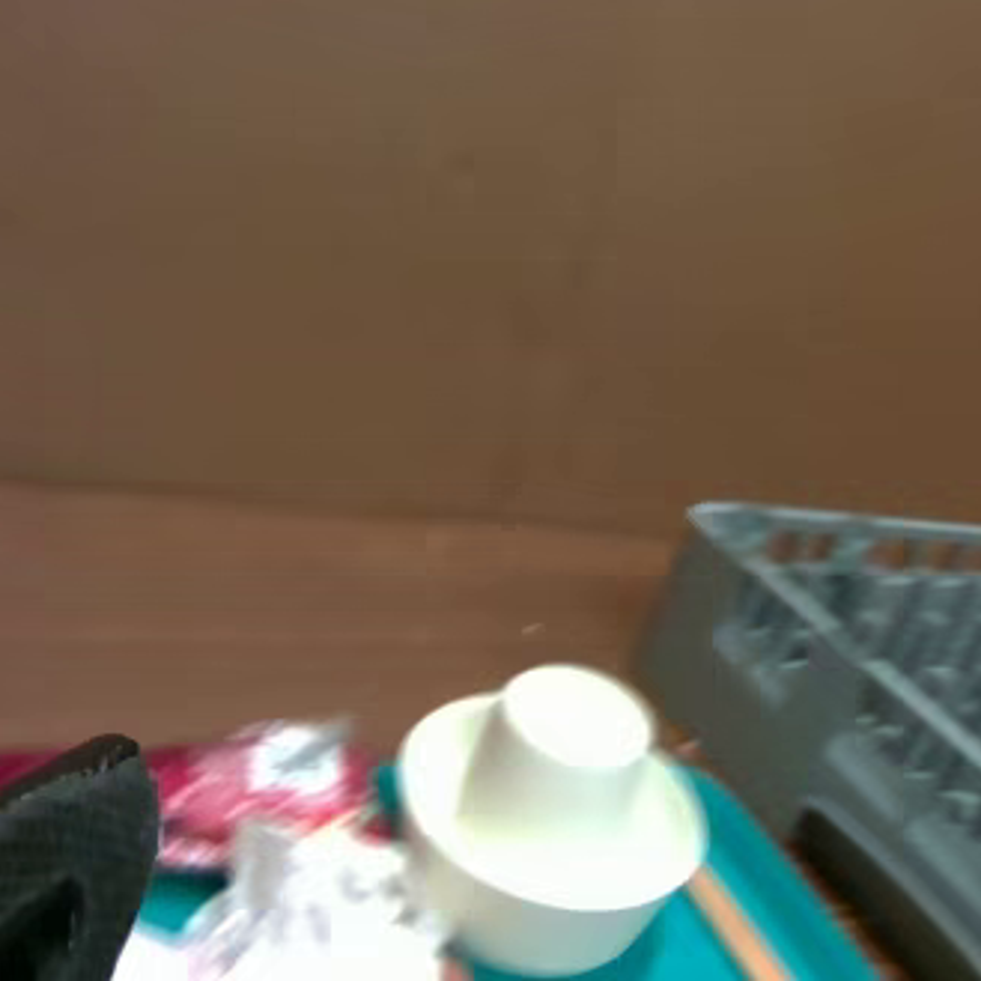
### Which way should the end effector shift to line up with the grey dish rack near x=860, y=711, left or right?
right

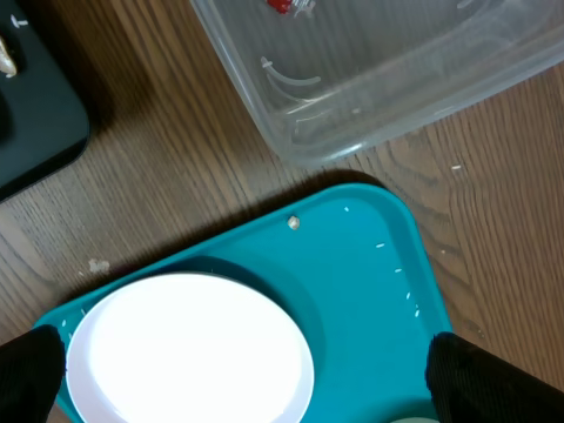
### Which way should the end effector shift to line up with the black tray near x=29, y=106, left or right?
left

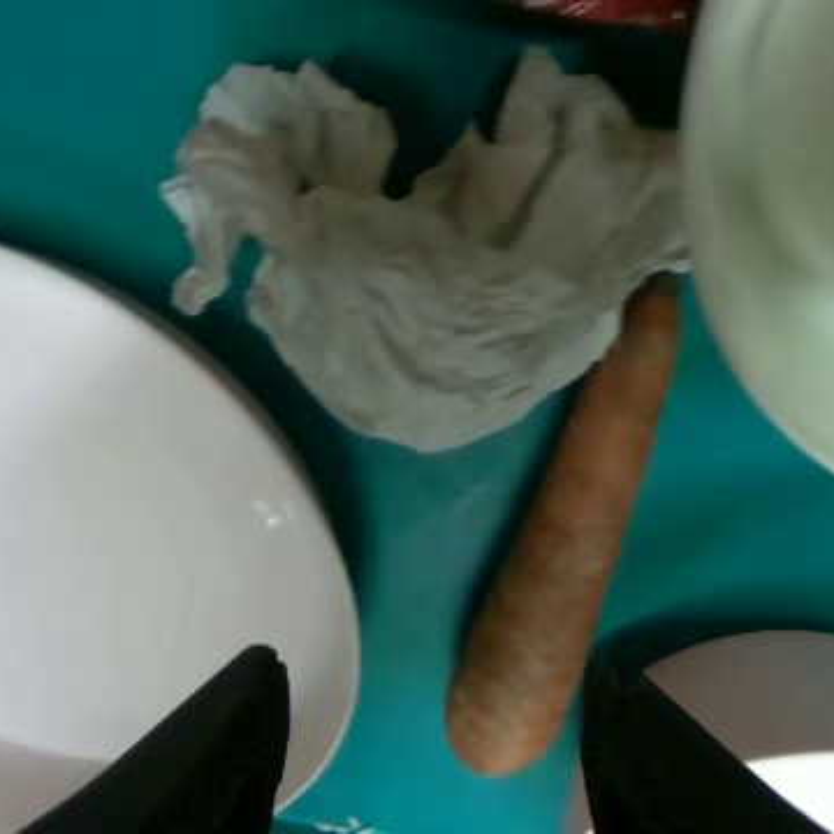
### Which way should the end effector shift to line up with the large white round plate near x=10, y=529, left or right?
left

